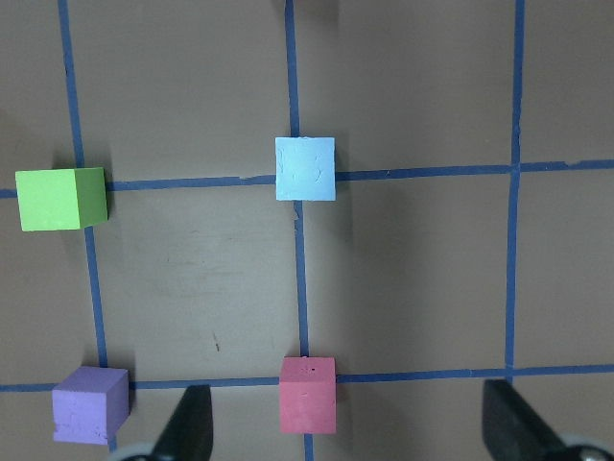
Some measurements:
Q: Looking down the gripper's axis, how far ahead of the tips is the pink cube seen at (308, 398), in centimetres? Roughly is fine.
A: 31
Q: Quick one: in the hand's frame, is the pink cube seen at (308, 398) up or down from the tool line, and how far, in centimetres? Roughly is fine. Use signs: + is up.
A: -16
